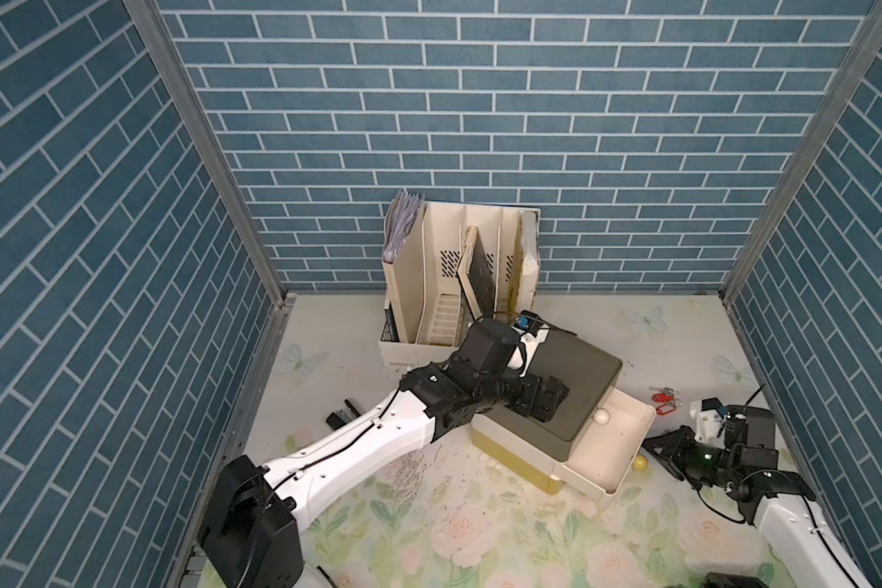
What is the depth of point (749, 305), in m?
1.204
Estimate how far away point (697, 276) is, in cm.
124.0
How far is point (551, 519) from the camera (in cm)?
86.9
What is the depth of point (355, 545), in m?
0.842
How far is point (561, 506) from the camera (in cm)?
88.6
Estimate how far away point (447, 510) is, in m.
0.878
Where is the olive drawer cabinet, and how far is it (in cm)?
(538, 451), 79.8 cm
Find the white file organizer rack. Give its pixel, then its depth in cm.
(458, 267), 99.2 cm
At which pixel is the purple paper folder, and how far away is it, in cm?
(396, 234), 90.8 cm
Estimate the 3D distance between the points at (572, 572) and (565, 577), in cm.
1.4
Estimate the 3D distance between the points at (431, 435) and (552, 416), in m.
0.228
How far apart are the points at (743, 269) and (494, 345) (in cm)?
90.1
